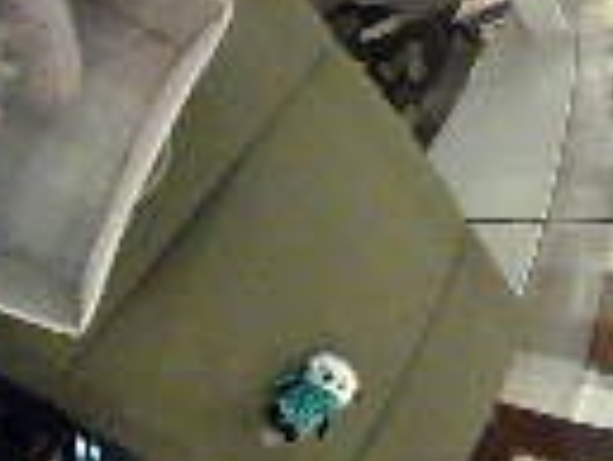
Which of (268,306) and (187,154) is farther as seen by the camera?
(268,306)

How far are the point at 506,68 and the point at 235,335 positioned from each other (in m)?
5.21

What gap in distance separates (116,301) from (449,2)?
6728 millimetres

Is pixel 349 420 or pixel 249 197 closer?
pixel 249 197

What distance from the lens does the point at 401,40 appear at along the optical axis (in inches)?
195.57

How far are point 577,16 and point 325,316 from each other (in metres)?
6.05

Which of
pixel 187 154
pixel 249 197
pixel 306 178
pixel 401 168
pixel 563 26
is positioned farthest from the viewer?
pixel 563 26

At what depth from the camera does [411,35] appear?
503.4 cm

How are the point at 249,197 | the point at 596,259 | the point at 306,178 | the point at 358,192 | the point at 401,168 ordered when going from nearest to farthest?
1. the point at 249,197
2. the point at 306,178
3. the point at 358,192
4. the point at 401,168
5. the point at 596,259

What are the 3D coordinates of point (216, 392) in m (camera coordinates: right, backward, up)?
(-0.130, -0.506, -0.244)

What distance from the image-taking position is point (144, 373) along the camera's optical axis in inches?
17.57

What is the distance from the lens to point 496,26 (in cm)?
511.2

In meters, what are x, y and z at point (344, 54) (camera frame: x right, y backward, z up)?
(0.075, -0.613, 0.326)

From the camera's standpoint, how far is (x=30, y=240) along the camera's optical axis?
13.47 inches

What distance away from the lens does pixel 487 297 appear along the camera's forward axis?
37.36 inches

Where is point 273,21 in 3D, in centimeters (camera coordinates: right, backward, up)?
(-5.2, -51.9, 34.2)

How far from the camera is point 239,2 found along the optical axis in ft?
1.58

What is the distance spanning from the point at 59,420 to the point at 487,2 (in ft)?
23.11

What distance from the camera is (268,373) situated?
1.817 ft

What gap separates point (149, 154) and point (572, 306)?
2.79 m

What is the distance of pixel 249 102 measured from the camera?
50.6 centimetres

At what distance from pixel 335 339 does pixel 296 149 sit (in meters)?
0.34

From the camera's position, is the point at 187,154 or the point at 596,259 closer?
the point at 187,154
